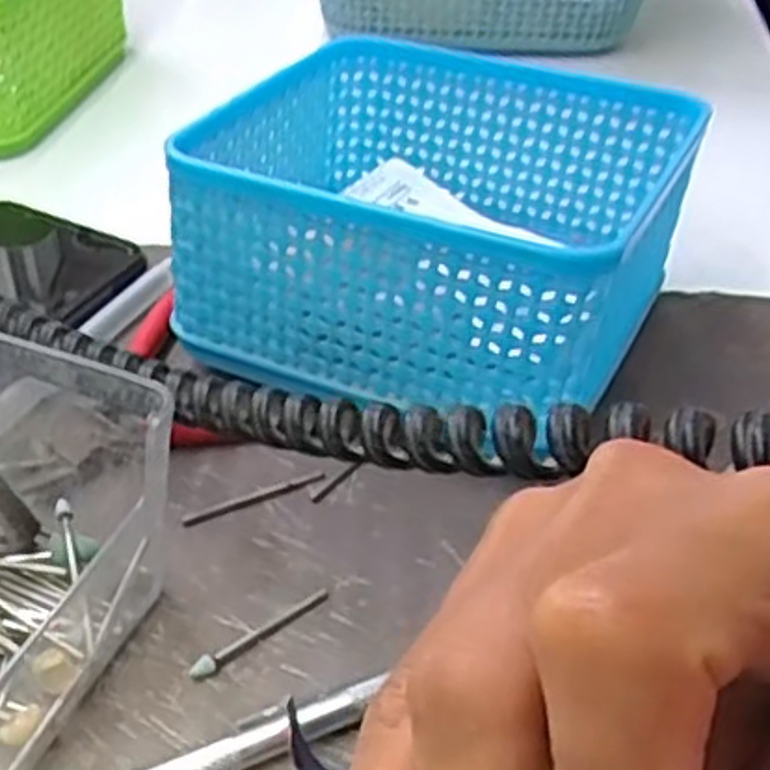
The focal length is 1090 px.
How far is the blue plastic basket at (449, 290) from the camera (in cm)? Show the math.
Endpoints: (165, 154), (699, 154)
Real size ≈ 16.5 cm
Size in pixels = 699 - 165 = 534 px
Depth = focal length × real size / size in pixels = 1090 × 16.5 / 534 = 33.7 cm
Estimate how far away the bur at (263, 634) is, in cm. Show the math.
Endpoints: (190, 679), (325, 589)
Real size ≈ 4.0 cm
Size in pixels = √((325 - 190)² + (679 - 589)²) = 162 px
Depth = focal length × real size / size in pixels = 1090 × 4.0 / 162 = 26.9 cm
